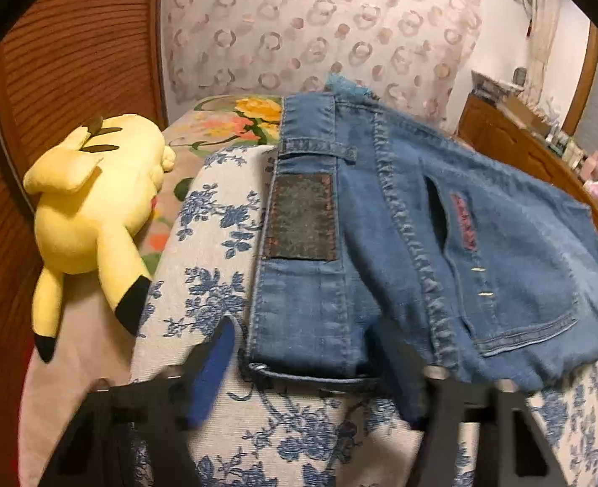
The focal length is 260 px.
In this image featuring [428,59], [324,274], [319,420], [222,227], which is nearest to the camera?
[319,420]

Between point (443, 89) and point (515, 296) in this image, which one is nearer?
point (515, 296)

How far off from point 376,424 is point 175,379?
0.087 m

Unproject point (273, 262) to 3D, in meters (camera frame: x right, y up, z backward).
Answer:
(-0.012, -0.009, -0.126)

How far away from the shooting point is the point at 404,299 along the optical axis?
0.365ft

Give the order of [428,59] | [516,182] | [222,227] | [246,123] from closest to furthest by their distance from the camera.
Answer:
[222,227]
[516,182]
[246,123]
[428,59]

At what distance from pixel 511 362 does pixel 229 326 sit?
154mm

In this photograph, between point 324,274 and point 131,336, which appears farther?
point 131,336

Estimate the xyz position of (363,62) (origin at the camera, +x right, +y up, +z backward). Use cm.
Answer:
(43.5, 125.3, -143.5)

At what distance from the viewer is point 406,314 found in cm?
10.8

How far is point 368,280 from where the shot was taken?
0.117 meters

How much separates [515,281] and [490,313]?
0.039 meters

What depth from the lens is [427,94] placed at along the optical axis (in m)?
1.534

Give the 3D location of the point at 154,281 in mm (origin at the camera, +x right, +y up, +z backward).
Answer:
(-81, -21, -129)

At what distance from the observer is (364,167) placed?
17.2 cm

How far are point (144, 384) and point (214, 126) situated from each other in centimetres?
85.2

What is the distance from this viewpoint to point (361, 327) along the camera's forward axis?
0.105 metres

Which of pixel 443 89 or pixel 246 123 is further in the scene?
pixel 443 89

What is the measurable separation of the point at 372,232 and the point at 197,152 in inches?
24.14

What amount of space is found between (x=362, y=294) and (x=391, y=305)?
0.015m

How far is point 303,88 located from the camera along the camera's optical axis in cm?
157.8

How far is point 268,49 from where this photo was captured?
4.491ft

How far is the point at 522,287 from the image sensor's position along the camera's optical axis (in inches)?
5.03
